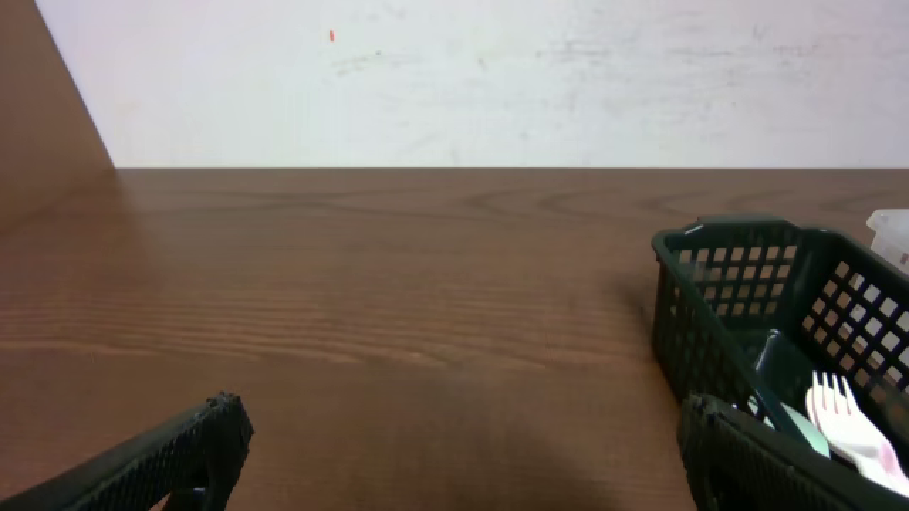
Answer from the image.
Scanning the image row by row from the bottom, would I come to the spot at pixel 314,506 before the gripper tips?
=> yes
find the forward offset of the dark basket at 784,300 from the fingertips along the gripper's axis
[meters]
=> 0.206 m
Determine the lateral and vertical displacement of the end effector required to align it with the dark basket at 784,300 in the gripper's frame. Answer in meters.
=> right 0.231 m, down 0.098 m
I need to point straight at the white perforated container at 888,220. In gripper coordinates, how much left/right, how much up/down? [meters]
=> right 0.289 m, down 0.041 m
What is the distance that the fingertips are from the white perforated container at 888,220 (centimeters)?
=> 36.3 cm
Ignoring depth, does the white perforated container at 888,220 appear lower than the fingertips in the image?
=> no
